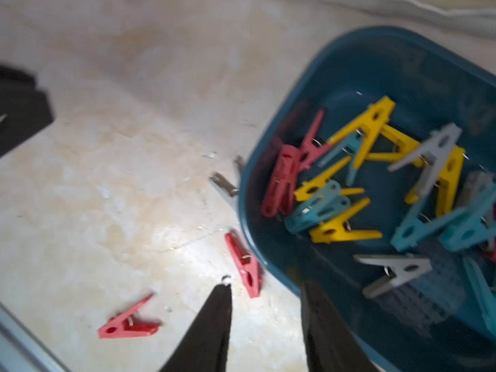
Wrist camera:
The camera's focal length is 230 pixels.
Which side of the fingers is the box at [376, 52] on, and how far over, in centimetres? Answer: The off-center distance of the box at [376, 52] from the gripper centerline is 7.8 cm to the right.
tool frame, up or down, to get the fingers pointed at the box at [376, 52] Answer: In the gripper's own frame, the vertical direction toward the box at [376, 52] is up.
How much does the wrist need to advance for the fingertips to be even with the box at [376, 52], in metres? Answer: Depth-wise, along the approach, the box at [376, 52] lies in front of the fingers by 0.117 m.
